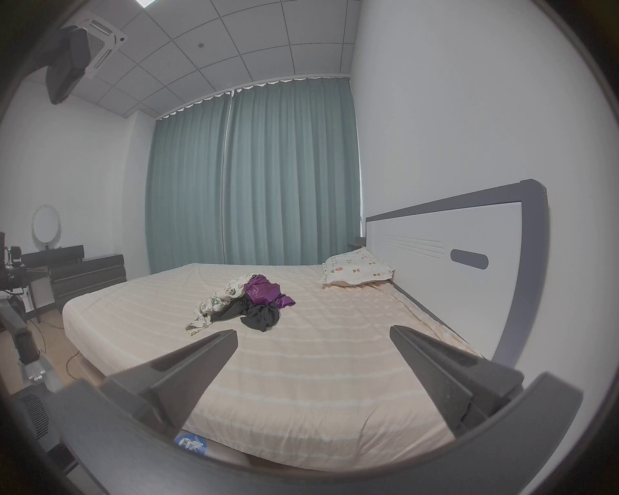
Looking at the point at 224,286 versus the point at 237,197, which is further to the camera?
the point at 237,197

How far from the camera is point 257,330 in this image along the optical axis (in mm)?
548

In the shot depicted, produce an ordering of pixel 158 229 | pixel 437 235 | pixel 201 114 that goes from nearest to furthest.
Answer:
pixel 437 235, pixel 201 114, pixel 158 229

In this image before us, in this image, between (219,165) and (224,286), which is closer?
(224,286)

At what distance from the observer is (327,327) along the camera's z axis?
1.856 feet

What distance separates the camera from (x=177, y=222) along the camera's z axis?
2058 millimetres

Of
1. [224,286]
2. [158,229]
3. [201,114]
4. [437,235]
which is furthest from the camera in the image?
[158,229]

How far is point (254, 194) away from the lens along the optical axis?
1.935m

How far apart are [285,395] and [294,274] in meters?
1.020

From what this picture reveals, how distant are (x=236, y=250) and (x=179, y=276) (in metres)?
0.893

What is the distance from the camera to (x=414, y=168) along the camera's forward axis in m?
0.675

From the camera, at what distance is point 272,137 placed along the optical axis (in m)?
1.841

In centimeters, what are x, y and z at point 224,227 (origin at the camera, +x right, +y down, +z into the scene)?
(-108.5, -25.9, 200.2)

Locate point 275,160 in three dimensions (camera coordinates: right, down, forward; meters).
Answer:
(-0.407, -1.055, 1.874)

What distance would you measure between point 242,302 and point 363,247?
1205 millimetres

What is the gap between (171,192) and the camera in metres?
2.007

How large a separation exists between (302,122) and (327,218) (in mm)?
1272

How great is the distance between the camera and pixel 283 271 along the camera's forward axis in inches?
56.56

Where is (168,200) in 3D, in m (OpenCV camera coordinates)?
(-2.142, -0.714, 2.028)

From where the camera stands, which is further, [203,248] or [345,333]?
[203,248]

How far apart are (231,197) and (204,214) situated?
46.7 cm

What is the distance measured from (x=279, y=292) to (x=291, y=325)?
0.223m

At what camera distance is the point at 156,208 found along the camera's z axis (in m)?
2.057
